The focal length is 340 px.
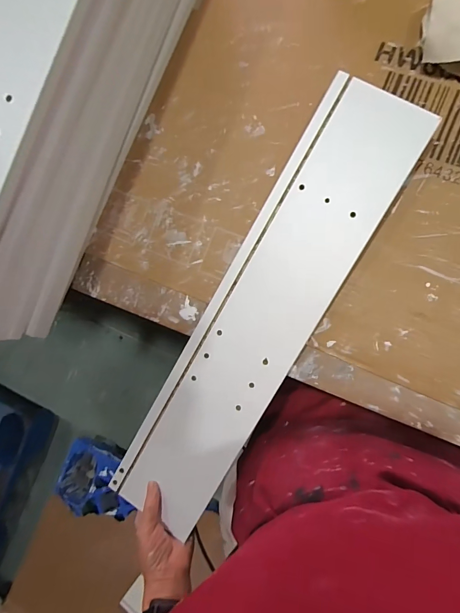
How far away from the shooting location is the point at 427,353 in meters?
0.349

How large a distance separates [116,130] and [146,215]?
0.099 metres

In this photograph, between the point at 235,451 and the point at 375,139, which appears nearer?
the point at 375,139

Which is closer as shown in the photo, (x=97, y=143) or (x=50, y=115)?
(x=50, y=115)

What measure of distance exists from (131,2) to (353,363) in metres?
0.452

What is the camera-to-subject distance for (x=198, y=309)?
0.428 metres

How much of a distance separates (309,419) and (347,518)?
0.760ft

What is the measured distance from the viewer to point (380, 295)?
1.208 ft

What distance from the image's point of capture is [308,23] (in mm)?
407

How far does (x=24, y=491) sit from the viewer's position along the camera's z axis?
1.325 m

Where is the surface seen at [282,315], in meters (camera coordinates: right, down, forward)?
(0.062, 0.011, 0.386)

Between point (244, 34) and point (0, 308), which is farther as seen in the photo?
point (244, 34)

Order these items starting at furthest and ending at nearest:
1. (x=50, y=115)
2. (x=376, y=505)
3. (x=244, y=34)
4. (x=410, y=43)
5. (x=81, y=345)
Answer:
(x=81, y=345) → (x=244, y=34) → (x=410, y=43) → (x=50, y=115) → (x=376, y=505)

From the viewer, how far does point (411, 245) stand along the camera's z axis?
0.363 m

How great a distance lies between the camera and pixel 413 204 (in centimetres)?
36.4

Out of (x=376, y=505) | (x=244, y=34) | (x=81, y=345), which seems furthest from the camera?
(x=81, y=345)

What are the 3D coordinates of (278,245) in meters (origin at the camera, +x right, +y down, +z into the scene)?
(0.057, -0.069, 0.385)

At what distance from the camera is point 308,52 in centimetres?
40.4

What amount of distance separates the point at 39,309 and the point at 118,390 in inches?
38.04

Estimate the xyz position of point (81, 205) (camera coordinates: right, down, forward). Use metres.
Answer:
(-0.171, -0.119, 0.426)

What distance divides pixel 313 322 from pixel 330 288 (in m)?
0.042

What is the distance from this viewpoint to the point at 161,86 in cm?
45.6

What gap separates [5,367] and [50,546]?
67.0 cm
